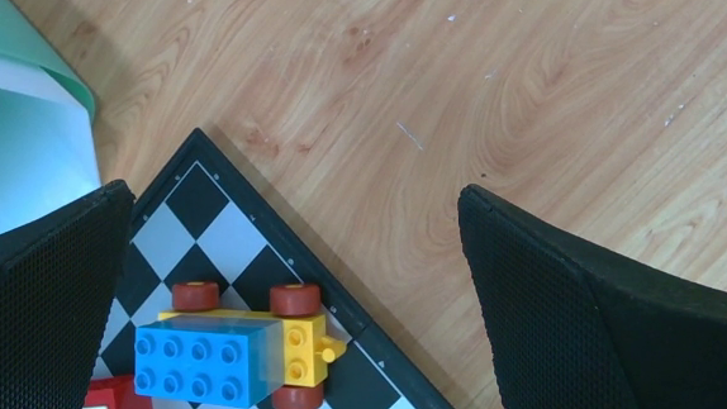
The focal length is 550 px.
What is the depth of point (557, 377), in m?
0.091
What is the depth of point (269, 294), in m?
0.315
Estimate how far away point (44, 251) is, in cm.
9.8
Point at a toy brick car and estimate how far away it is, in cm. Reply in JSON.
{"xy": [221, 357], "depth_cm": 24.5}
